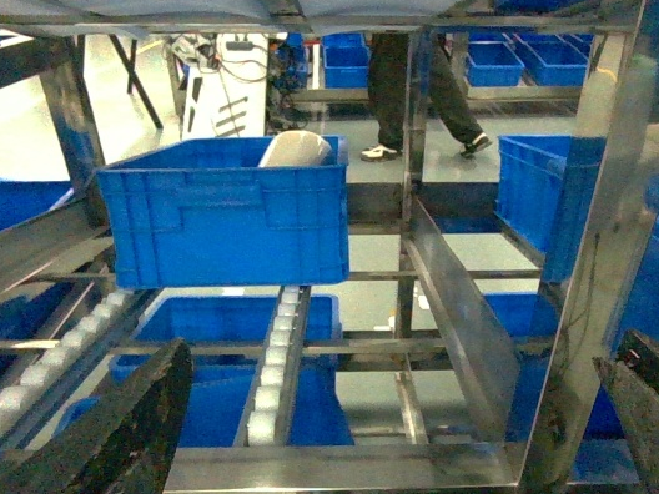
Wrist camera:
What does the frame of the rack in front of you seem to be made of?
Shiny metal, probably steel
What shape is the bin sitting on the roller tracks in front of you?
It is a rectangular box with an open top.
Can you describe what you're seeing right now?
I see a metal rack with white roller tracks holding a blue plastic bin with a pale object in it, with more blue bins around and the legs of a person in dark trousers in the background.
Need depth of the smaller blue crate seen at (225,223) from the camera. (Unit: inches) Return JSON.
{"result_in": 26.1}
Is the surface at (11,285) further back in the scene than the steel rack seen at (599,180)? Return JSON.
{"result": true}
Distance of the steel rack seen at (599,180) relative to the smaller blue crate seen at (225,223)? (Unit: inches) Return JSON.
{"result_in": 19.5}
